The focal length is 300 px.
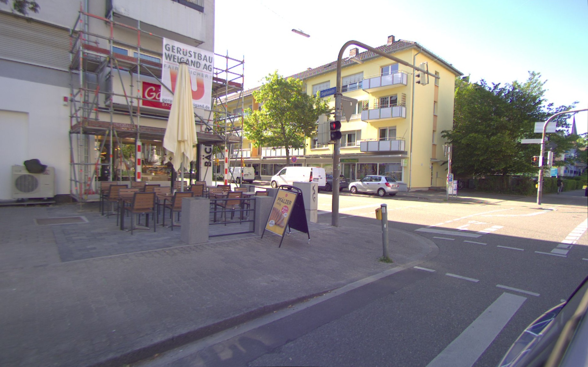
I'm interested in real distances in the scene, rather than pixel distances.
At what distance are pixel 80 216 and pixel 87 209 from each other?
102cm

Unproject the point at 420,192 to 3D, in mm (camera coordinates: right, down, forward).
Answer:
(10555, 962, 24609)

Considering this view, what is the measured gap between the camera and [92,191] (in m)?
10.1

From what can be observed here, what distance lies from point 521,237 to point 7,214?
12.8 metres

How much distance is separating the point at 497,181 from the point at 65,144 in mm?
30360

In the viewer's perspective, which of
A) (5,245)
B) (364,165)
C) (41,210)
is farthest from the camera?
(364,165)

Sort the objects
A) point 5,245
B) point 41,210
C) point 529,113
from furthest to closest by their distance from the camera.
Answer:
point 529,113
point 41,210
point 5,245

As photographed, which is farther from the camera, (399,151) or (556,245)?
(399,151)

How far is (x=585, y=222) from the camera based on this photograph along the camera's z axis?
10.1 metres

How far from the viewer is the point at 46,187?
9.37 metres

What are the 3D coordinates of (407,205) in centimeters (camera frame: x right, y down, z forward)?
(566, 118, 1470)

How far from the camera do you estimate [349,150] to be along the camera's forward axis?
30.8m

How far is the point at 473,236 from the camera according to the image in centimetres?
758

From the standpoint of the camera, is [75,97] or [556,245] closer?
[556,245]

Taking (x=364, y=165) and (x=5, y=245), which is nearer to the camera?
(x=5, y=245)

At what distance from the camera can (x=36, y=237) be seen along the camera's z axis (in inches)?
218

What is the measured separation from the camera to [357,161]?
30077 mm

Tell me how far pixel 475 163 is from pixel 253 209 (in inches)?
1173

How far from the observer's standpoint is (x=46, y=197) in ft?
30.7

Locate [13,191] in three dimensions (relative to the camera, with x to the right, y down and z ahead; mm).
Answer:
(-8073, 338, 8883)

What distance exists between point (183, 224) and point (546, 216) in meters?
13.1

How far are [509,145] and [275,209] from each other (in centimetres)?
2489

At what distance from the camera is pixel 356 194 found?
2162cm
